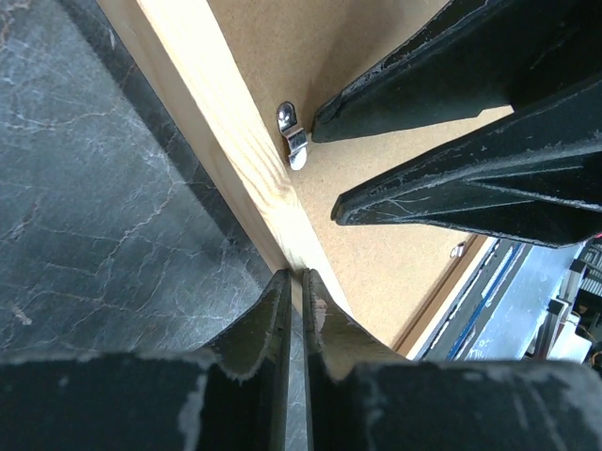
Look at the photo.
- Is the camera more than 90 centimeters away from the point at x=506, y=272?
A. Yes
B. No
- B. No
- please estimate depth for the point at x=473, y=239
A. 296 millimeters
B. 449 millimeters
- A. 296 millimeters
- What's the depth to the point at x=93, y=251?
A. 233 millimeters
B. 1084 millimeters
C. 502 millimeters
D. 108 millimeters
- D. 108 millimeters
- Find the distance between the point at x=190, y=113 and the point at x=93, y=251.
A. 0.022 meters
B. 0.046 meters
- B. 0.046 meters
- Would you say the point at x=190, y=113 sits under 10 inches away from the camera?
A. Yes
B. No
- A. Yes
